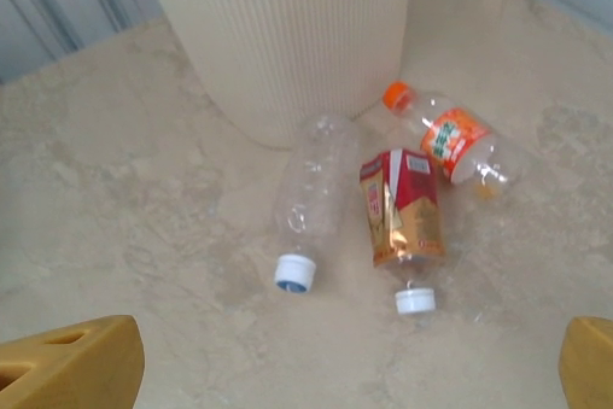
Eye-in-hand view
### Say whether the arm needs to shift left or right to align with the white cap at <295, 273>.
left

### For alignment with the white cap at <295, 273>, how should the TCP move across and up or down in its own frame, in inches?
1.7in to the left, then 6.6in down

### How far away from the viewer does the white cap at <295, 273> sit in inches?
14.6in

